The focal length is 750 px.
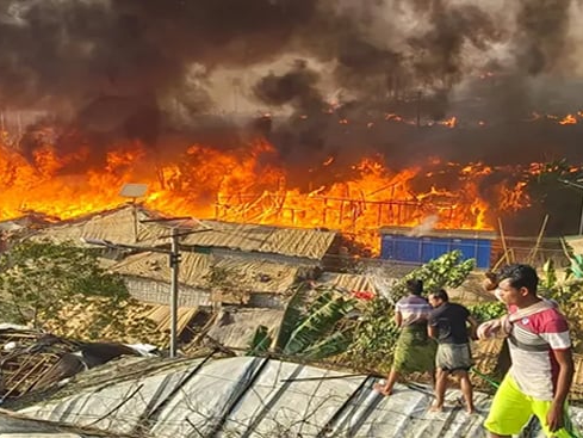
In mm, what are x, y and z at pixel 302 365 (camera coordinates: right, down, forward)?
(81, 1086, 5599)

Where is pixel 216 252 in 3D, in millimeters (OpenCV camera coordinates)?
(-2037, 910, 20779)

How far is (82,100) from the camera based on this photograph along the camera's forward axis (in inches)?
1202

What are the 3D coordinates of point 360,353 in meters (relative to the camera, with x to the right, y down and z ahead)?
(0.93, 1.82, 10.15)

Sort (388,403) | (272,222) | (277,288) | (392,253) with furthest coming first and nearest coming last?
(272,222) > (392,253) > (277,288) > (388,403)

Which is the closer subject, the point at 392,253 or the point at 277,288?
the point at 277,288

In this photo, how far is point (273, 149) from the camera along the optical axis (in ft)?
100

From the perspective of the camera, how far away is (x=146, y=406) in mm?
5452

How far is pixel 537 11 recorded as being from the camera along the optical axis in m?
29.8

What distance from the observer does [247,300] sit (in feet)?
56.0

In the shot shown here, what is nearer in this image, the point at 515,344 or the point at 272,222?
the point at 515,344

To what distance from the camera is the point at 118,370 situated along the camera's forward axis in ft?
20.8

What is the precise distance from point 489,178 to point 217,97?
1177 cm

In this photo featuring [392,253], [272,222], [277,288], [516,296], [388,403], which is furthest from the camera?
[272,222]

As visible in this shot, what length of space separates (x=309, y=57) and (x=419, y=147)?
5.72m

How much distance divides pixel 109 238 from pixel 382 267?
8007 mm

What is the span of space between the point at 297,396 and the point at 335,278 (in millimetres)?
12838

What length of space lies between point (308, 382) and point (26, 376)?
12.0 feet

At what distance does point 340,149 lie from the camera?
3048cm

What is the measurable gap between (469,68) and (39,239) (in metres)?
18.9

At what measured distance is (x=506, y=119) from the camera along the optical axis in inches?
1198

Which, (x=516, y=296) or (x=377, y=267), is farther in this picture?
(x=377, y=267)

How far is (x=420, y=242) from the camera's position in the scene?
849 inches
